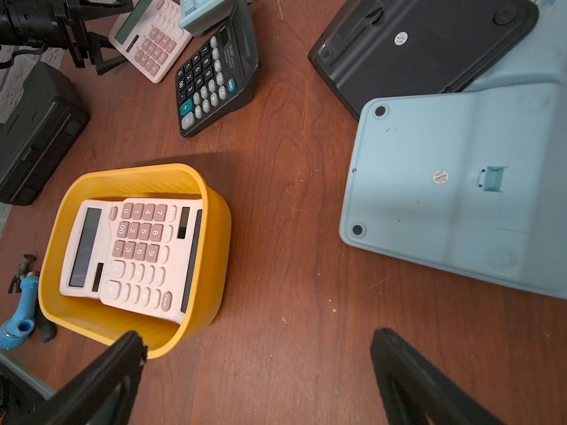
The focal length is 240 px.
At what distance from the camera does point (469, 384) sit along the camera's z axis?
174 millimetres

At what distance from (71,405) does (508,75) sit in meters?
0.277

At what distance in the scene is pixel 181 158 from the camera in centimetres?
31.4

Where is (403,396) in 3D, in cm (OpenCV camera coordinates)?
(4.1, 6.0, 9.0)

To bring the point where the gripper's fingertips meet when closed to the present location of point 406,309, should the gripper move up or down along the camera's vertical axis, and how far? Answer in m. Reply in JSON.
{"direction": "down", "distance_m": 0.020}

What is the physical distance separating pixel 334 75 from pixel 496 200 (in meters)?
0.156

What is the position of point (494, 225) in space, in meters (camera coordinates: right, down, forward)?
(0.126, 0.007, 0.158)

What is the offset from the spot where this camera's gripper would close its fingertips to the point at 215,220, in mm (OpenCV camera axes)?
(-54, -42, 117)

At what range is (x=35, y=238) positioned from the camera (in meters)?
0.398

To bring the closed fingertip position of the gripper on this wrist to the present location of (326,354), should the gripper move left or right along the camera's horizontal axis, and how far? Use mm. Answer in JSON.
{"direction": "right", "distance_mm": 44}

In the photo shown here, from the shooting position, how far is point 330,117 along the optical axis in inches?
10.00

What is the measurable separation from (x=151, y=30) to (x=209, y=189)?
0.354 metres

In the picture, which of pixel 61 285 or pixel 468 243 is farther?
pixel 61 285

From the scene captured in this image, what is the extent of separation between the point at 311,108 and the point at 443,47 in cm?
11.6

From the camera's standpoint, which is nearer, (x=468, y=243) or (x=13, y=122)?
(x=468, y=243)

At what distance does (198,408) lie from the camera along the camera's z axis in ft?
0.748

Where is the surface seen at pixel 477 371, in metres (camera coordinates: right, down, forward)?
(0.128, 0.099, 0.175)

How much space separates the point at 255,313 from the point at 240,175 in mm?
140

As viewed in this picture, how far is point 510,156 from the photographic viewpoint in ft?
0.518

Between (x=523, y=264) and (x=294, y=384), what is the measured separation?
0.176 m

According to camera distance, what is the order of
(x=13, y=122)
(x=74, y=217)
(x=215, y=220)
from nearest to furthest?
(x=215, y=220) < (x=74, y=217) < (x=13, y=122)

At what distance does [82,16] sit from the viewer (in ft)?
1.085

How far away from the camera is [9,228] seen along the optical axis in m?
0.443

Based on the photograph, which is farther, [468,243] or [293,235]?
[293,235]

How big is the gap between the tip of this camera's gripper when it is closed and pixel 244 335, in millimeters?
151

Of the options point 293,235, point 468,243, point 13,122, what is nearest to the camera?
point 468,243

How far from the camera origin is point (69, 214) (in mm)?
288
